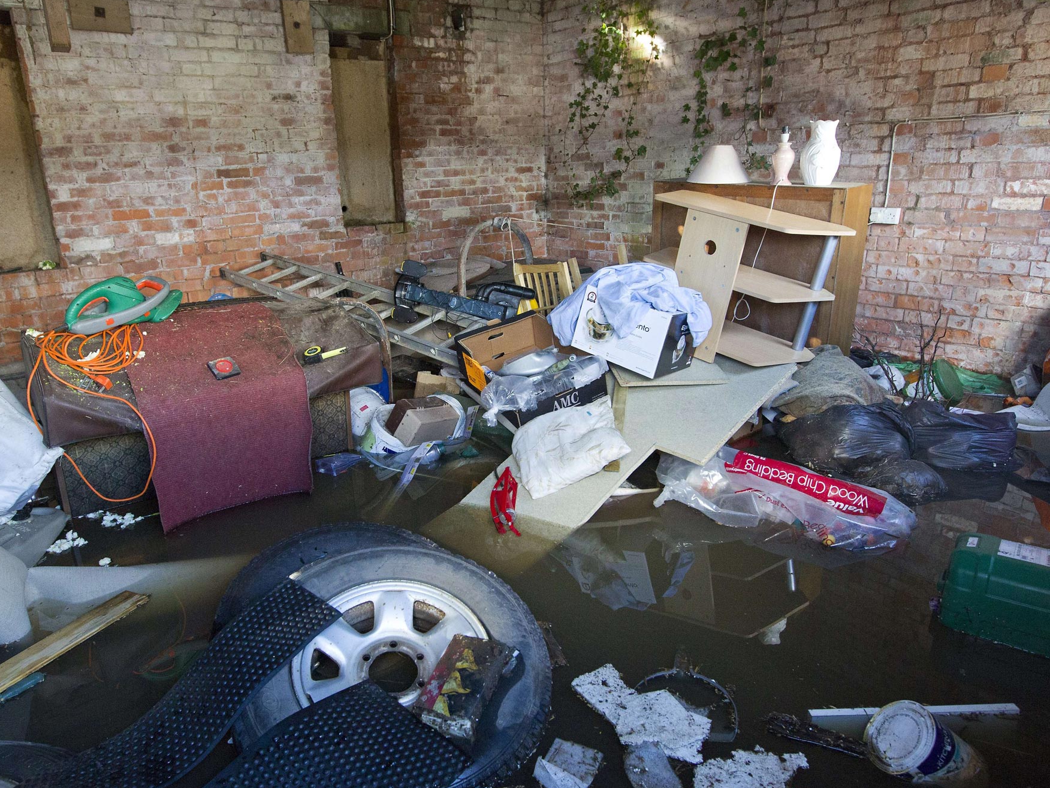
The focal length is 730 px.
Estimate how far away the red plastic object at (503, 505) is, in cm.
334.8
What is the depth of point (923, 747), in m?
1.981
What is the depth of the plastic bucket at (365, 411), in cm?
416.8
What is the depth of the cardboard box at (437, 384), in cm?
460.9
